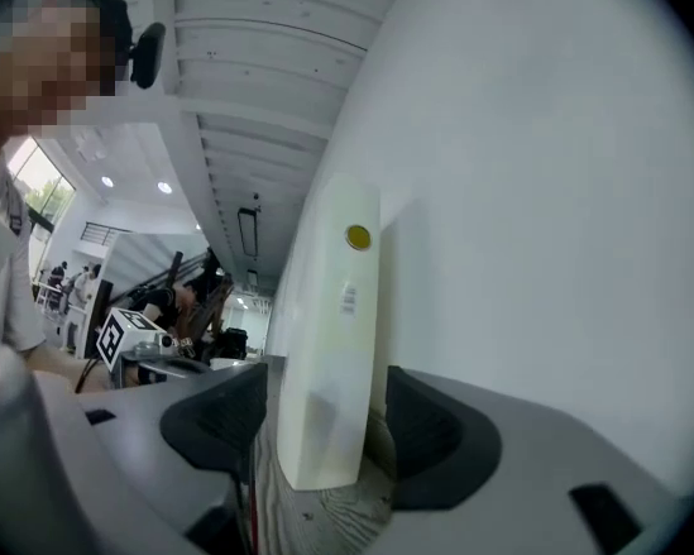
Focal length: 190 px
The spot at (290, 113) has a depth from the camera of 1.03 m.
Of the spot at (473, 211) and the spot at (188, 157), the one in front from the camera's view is the spot at (473, 211).
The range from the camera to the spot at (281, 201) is 2.24 m.
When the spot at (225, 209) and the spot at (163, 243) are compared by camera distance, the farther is the spot at (163, 243).
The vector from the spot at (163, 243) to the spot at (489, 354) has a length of 5.68 m.
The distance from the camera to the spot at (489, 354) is 0.13 m.
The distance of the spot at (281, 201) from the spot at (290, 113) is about 1.31 m.
